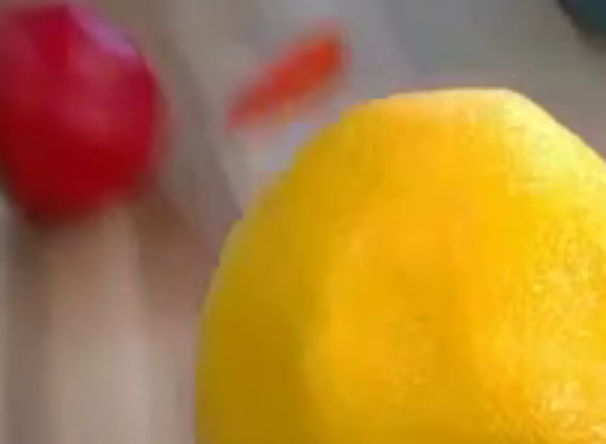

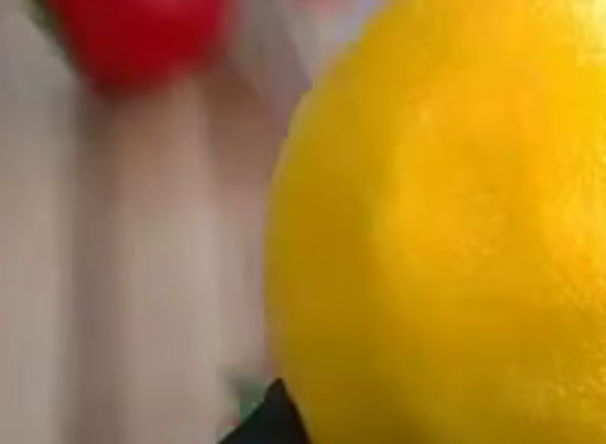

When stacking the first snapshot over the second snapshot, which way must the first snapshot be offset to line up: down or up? up
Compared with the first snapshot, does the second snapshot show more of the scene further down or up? down
